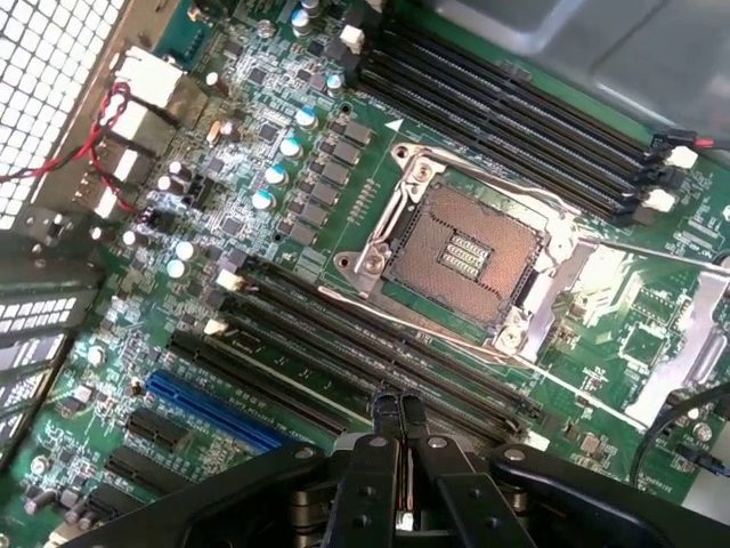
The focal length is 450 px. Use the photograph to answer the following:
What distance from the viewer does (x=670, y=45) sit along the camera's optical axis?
156mm

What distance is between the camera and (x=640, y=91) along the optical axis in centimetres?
18.6

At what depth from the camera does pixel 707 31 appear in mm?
144

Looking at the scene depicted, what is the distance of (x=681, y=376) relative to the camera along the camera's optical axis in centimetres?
14.4

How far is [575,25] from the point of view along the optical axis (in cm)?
17.1

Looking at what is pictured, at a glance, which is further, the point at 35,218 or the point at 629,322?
the point at 629,322

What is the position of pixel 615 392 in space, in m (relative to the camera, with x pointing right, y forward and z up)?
(0.115, 0.204, -0.052)

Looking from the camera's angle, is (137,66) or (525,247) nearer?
(137,66)

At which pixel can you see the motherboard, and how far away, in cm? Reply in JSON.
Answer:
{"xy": [342, 170], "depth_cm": 19.8}

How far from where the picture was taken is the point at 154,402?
208 mm

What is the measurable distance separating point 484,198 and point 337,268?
7.4cm

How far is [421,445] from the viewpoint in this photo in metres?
0.11

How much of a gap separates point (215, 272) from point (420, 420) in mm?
122

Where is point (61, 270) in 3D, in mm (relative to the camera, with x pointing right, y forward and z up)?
(-129, 189, 4)

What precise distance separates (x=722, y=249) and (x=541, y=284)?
86 mm

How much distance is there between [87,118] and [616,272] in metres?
0.23

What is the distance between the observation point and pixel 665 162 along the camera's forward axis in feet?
0.62
